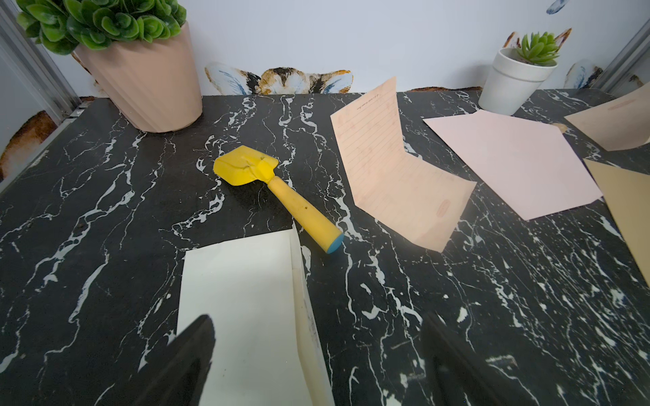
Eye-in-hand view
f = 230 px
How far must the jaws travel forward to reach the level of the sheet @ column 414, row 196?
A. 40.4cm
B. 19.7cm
B. 19.7cm
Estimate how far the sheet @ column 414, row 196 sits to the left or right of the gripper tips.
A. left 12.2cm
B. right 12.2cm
B. right 12.2cm
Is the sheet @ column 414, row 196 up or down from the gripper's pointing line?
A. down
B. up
A. down
